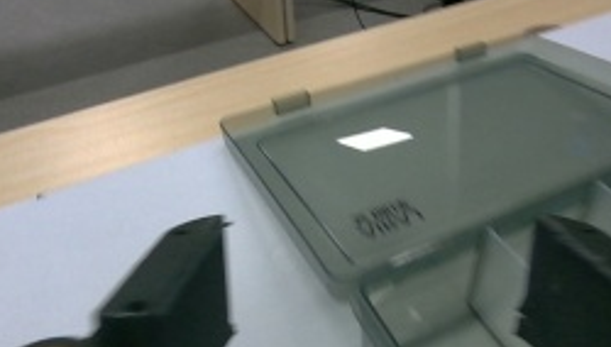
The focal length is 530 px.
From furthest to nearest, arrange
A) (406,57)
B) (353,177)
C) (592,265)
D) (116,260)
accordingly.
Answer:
(406,57), (353,177), (116,260), (592,265)

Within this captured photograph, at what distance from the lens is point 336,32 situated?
1.775 meters

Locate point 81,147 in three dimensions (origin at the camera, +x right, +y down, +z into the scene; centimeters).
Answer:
(-13.0, -1.4, 32.0)

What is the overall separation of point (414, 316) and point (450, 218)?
56mm

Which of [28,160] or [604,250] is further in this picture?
[28,160]

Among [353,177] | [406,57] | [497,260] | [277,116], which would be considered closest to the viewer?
[497,260]

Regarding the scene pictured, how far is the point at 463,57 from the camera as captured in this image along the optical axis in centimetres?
32.6

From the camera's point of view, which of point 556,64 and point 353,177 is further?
point 556,64

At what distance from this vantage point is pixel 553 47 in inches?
13.35

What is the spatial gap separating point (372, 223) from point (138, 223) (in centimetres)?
10.4

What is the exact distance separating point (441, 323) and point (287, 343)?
2.22 inches

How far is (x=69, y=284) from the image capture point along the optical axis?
8.49 inches

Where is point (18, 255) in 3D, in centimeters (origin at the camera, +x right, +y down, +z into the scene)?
(-12.2, 3.5, 23.0)

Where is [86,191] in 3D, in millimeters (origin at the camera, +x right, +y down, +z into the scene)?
(-103, 9, 258)

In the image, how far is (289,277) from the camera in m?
0.211

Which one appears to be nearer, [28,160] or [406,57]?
[28,160]

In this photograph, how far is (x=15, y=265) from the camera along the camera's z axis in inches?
8.88

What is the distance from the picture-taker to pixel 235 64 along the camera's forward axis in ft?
5.535

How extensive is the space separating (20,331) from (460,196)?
0.189 m

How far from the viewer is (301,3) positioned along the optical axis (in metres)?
1.945

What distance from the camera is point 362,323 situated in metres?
0.149

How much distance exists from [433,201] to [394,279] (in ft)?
0.284

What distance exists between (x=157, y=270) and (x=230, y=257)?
140 mm
